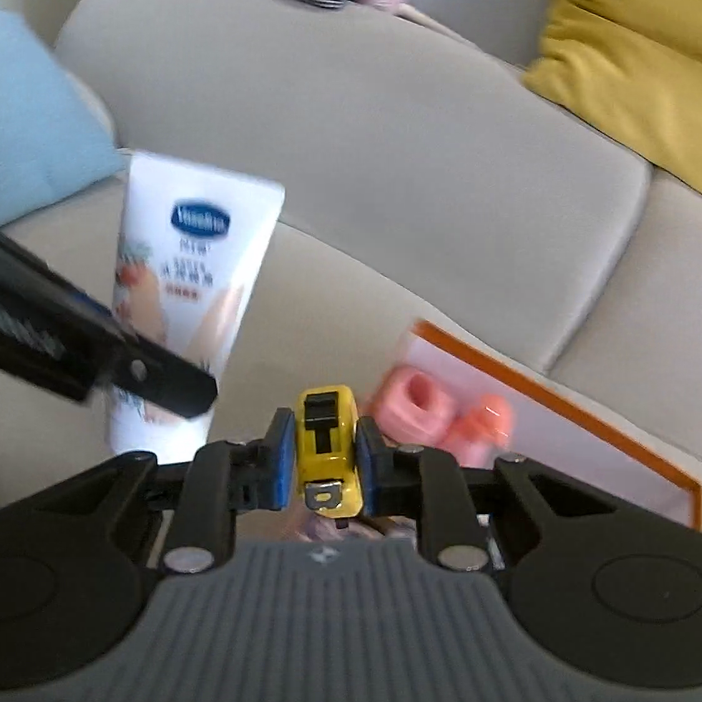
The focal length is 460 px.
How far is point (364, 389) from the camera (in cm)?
43.8
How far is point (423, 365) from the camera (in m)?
0.36
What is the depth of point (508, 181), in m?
0.50
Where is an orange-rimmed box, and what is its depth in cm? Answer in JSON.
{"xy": [555, 432], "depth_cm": 33.1}
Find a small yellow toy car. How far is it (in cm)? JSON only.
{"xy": [329, 488], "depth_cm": 11.9}
